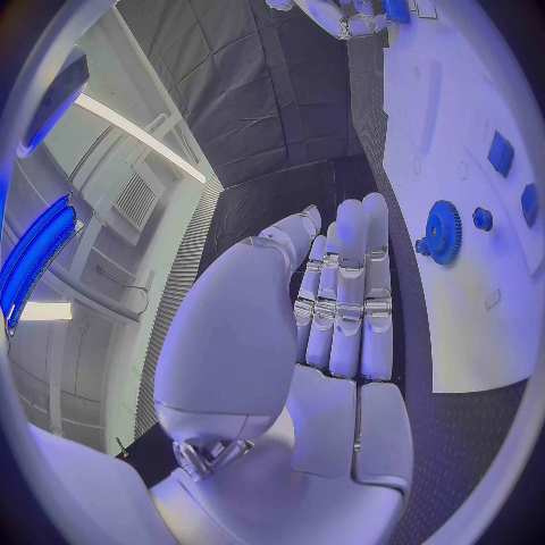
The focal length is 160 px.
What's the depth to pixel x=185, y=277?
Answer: Approximately 1151 mm
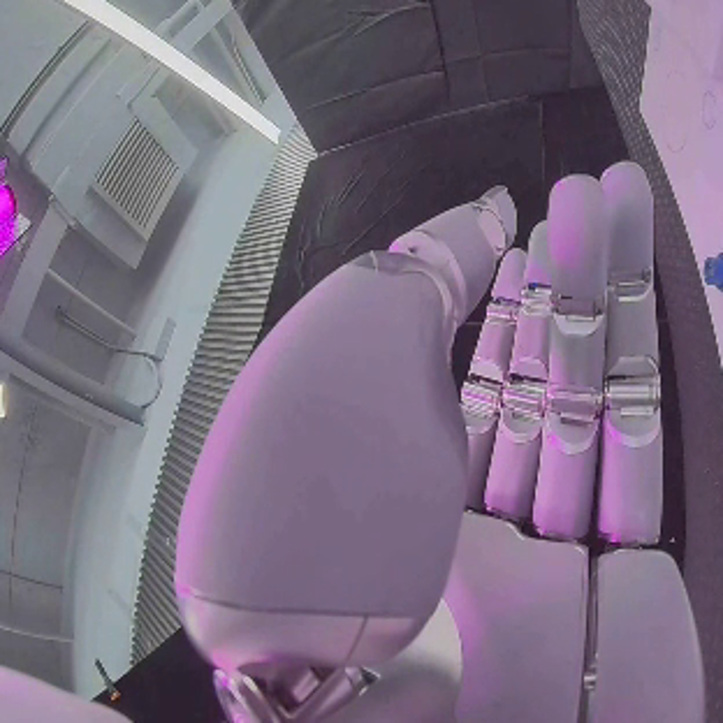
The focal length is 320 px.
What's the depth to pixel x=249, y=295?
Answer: Approximately 1324 mm
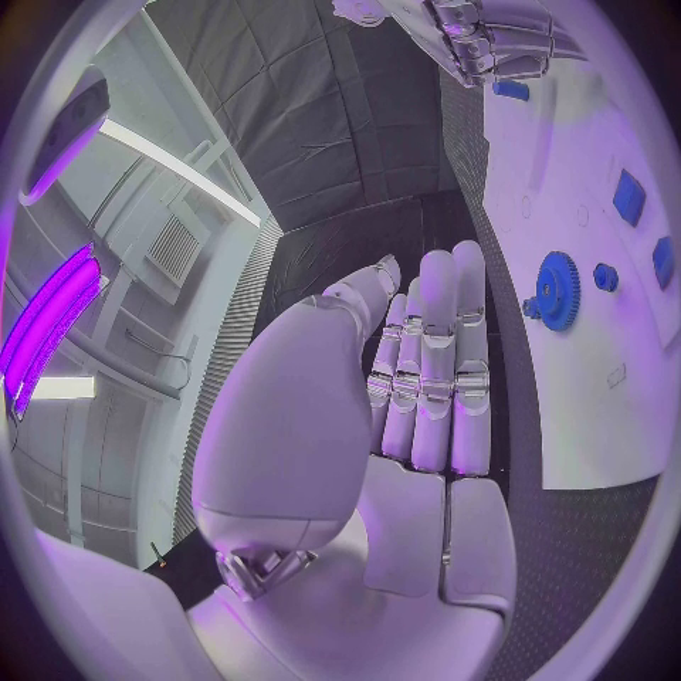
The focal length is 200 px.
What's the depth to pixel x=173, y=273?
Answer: Approximately 1378 mm
